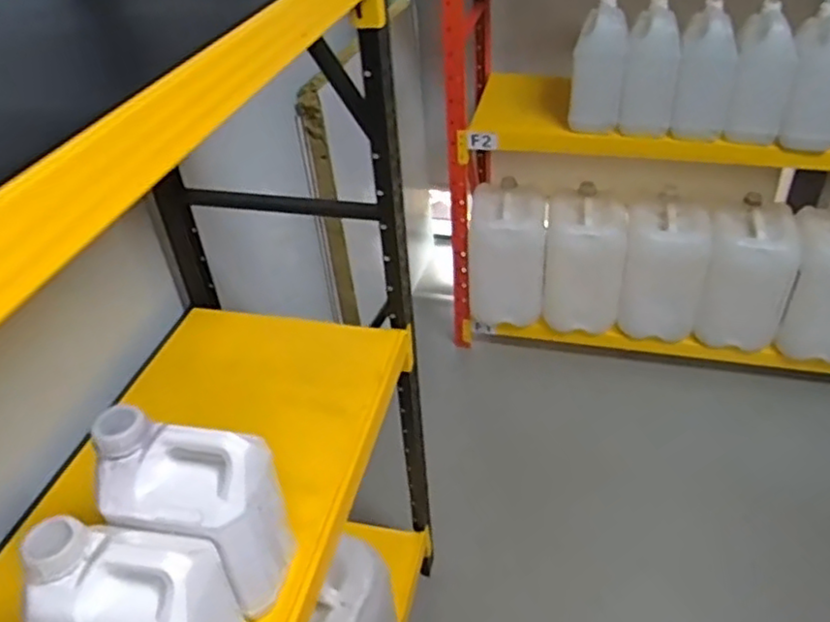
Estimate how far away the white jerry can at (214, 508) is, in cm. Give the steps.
Endpoints: (94, 421), (293, 555)
Real size: about 24.6 cm
Apparent size = sqrt((293 - 94)^2 + (555 - 421)^2) = 240 px
Focal length: about 670 px
Distance from the camera = focal length * real size / apparent size = 670 * 24.6 / 240 = 68.7 cm
